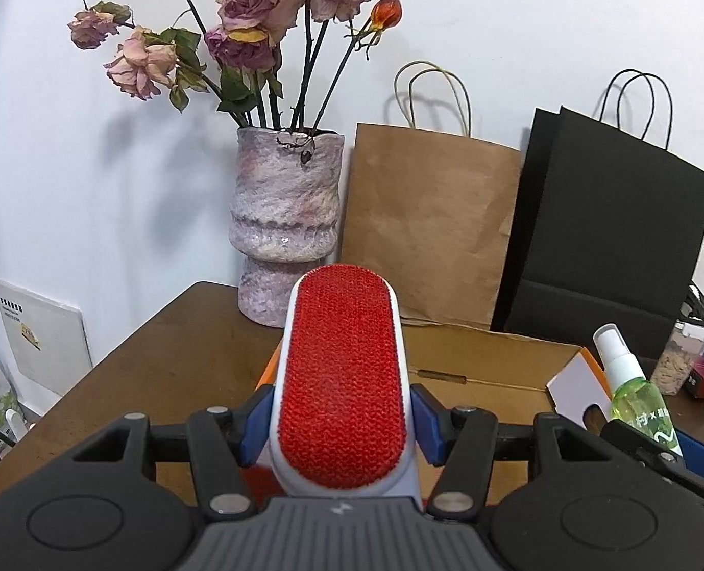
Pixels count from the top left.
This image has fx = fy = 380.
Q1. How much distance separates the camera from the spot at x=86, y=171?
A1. The depth is 55.0 cm.

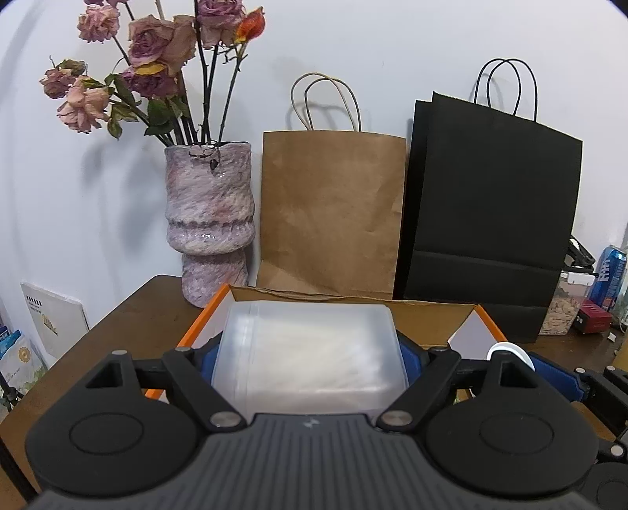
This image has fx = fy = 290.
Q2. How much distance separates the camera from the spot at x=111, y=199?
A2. The depth is 49.6 cm.

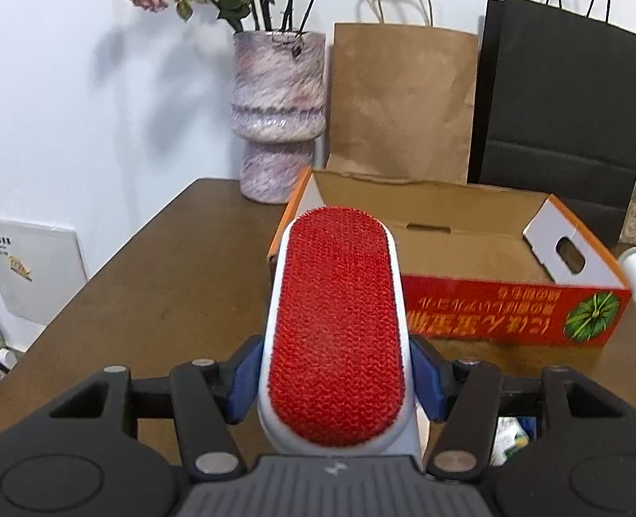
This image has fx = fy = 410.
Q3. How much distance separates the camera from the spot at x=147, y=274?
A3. The depth is 40.2 cm.

